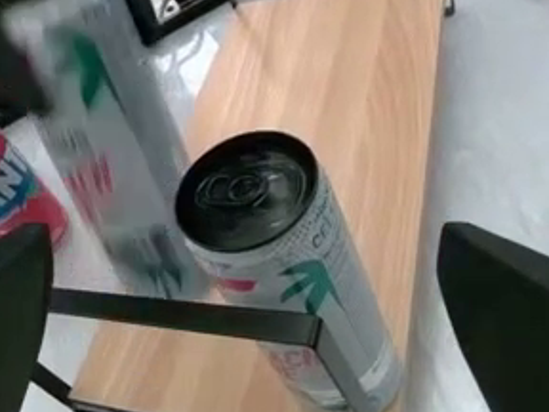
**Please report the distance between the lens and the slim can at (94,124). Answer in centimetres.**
23.2 centimetres

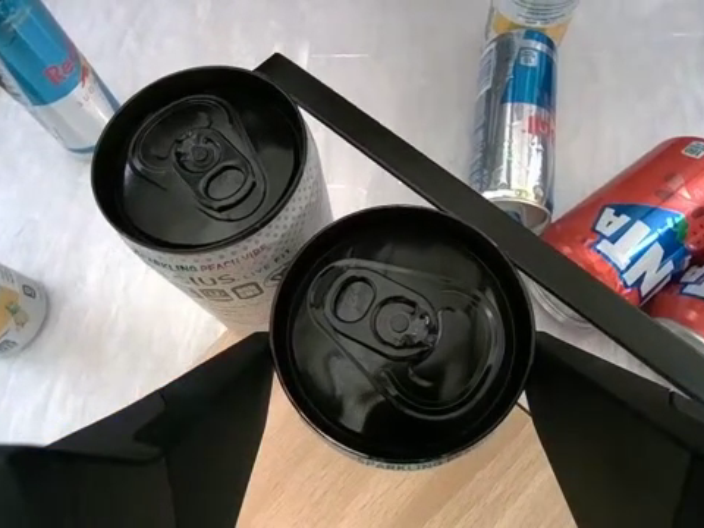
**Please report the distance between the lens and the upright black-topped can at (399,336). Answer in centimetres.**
9.7 centimetres

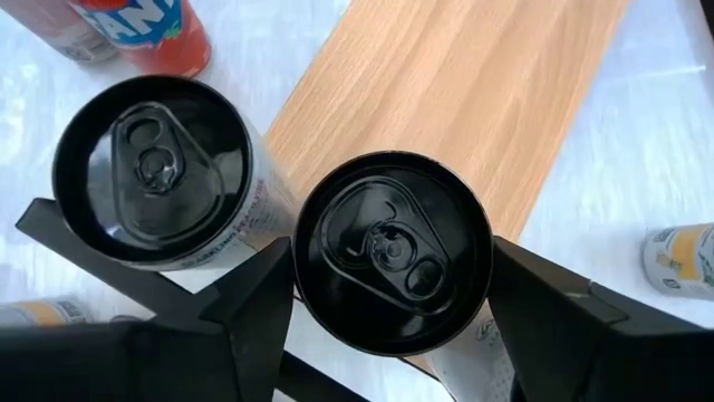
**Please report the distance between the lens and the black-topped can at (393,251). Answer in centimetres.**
9.5 centimetres

